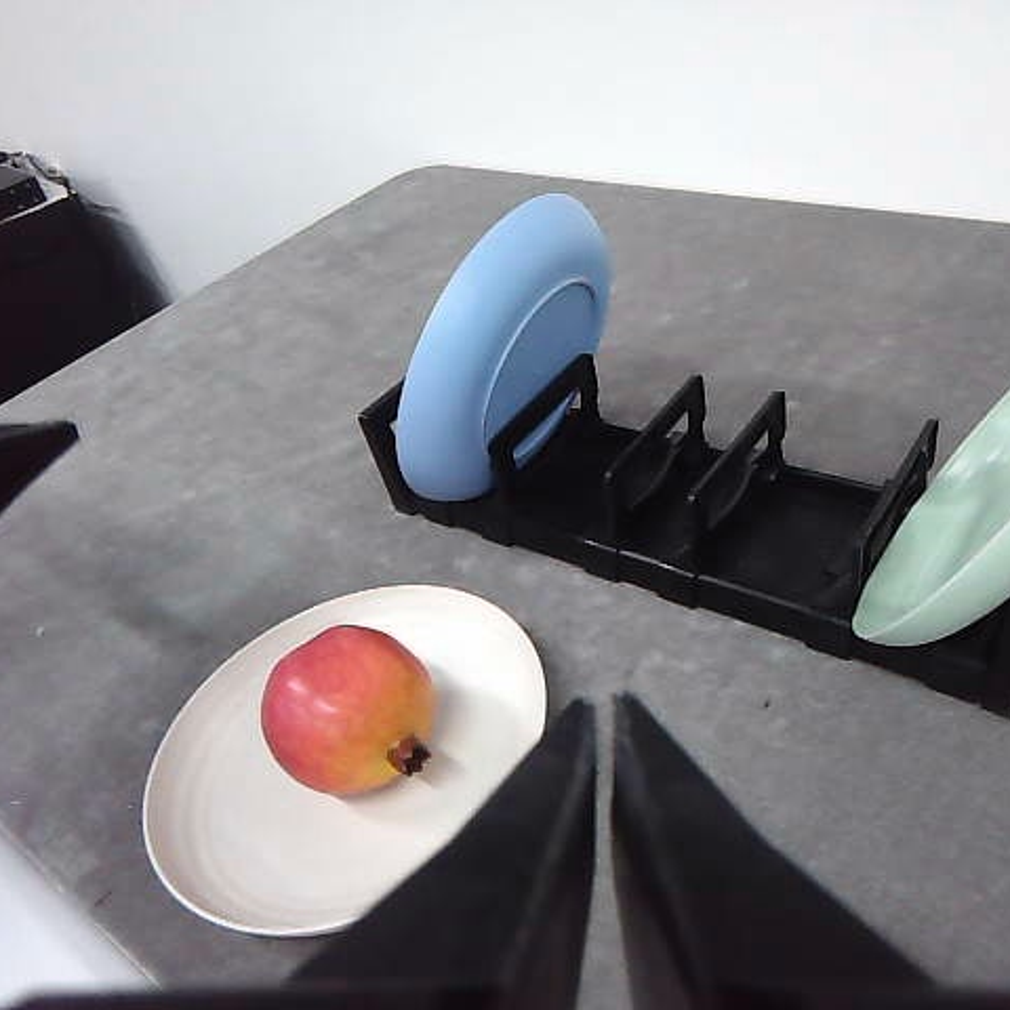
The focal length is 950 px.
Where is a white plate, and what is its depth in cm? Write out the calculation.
Location: (272, 857)
Opposite edges: (184, 903), (484, 603)
Span in pixels = sqrt((484 - 184)**2 + (903 - 603)**2) = 424 px
True span ~ 20.0 cm
Distance = focal length * true span / span in pixels = 950 * 20.0 / 424 = 44.8 cm
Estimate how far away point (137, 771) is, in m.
0.508
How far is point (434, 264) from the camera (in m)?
0.934
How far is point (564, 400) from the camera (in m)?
0.612
